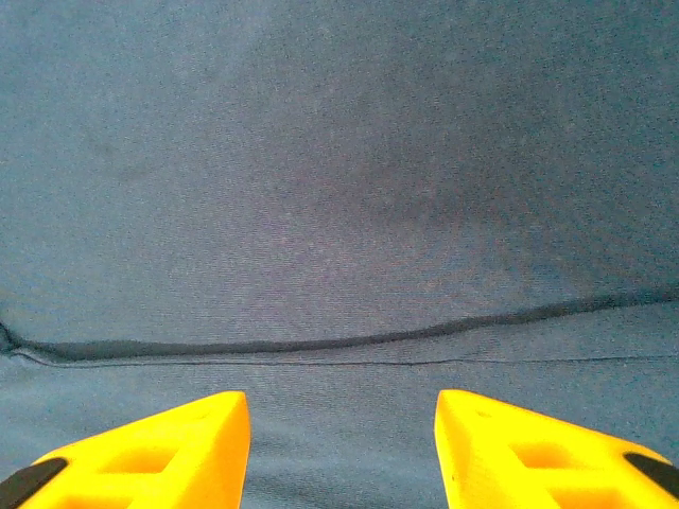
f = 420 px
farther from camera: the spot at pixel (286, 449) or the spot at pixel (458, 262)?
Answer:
The spot at pixel (286, 449).
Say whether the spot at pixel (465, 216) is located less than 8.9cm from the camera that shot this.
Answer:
No.
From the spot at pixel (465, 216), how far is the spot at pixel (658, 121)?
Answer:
Roughly 5.3cm.
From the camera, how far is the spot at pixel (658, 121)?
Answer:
10.5cm or so.
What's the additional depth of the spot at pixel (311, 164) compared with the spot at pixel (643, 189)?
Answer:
It's 3.5cm deeper.
